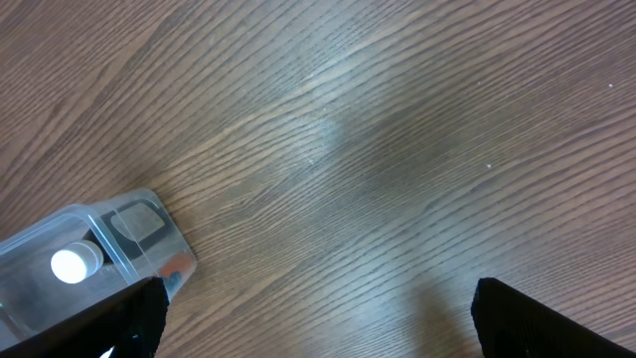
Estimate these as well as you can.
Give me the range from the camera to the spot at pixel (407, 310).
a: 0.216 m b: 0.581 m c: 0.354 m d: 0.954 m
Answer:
c
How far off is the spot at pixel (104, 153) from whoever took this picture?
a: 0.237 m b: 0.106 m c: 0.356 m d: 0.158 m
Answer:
c
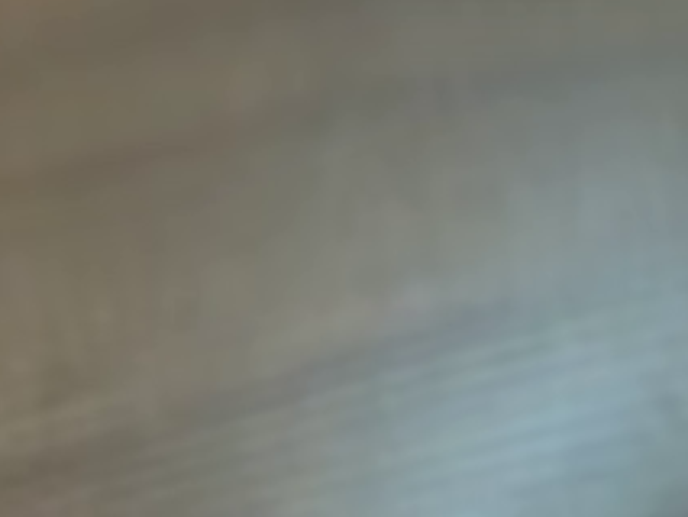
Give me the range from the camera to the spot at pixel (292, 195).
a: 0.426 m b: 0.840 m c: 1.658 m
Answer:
a
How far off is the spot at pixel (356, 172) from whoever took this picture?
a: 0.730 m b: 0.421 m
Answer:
b
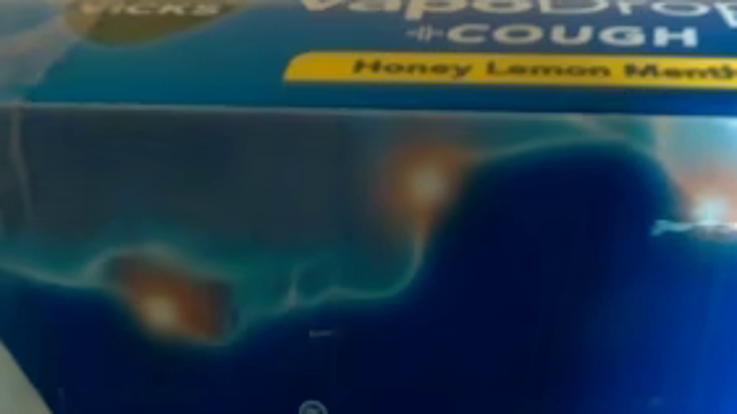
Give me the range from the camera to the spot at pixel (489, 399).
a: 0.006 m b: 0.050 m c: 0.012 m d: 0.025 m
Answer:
b
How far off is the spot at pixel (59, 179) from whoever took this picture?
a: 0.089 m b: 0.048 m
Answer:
b
